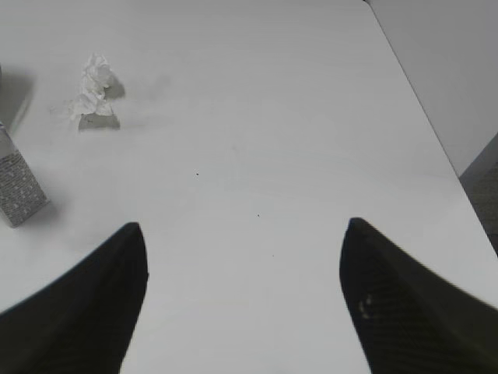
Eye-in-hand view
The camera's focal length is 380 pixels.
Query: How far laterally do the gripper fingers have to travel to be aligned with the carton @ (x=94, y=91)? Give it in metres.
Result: left 0.177 metres
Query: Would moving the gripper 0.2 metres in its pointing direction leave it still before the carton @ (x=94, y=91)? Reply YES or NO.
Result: YES
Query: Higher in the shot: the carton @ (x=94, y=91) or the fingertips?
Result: the carton @ (x=94, y=91)
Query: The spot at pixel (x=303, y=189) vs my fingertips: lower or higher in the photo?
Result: higher
